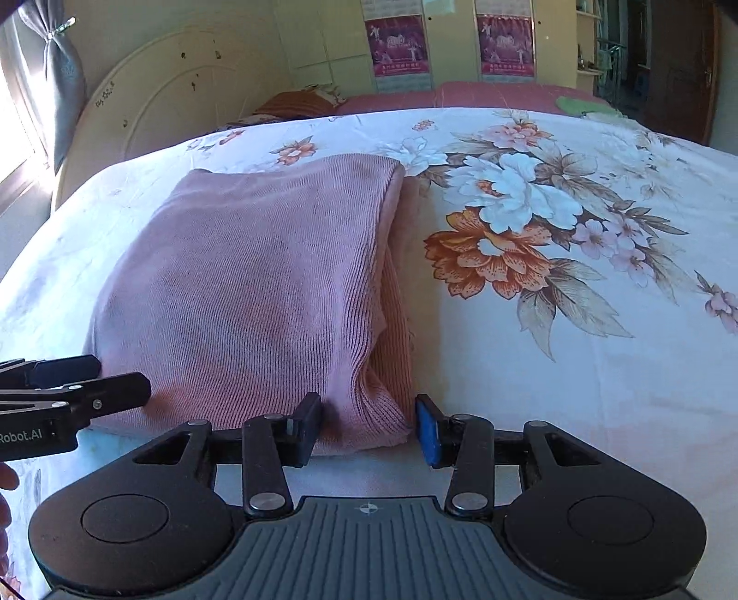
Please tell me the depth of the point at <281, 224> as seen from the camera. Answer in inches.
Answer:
9.2 inches
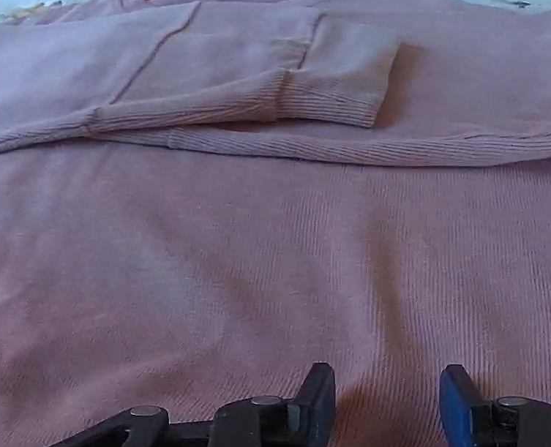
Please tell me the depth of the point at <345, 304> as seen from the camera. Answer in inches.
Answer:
7.4 inches
